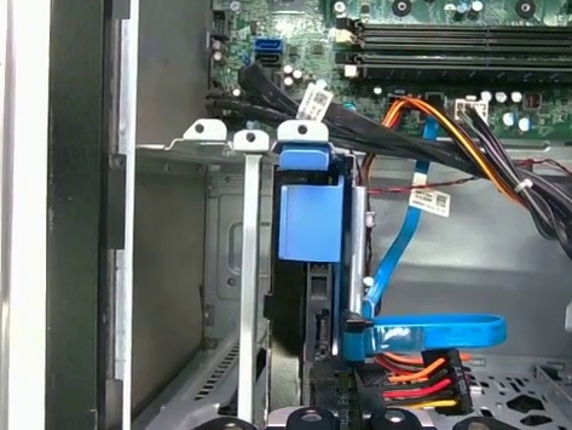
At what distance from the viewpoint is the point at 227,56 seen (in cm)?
30.8

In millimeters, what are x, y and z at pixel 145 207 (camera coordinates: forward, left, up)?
(230, 66, 4)

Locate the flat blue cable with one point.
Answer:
(438, 330)

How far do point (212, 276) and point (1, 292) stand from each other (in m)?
0.162

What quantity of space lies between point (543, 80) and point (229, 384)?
0.248m

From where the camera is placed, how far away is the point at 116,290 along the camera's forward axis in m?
0.167

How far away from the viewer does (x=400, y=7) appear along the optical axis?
292mm

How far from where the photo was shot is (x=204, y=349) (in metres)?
0.301

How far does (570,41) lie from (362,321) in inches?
9.41

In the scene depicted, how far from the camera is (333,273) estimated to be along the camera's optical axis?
6.77 inches

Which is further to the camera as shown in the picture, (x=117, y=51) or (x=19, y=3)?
(x=19, y=3)

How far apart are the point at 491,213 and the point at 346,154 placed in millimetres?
178

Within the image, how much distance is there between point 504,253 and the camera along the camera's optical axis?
311 mm

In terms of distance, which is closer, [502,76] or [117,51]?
[117,51]

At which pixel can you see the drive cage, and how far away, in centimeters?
(249, 267), 17.3 centimeters

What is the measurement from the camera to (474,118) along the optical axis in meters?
0.256

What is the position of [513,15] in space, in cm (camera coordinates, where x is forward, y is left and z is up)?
(28.2, -14.0, 12.3)

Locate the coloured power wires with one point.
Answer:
(414, 382)

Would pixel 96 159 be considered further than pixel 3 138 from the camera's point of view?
No

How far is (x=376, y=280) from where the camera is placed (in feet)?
0.856
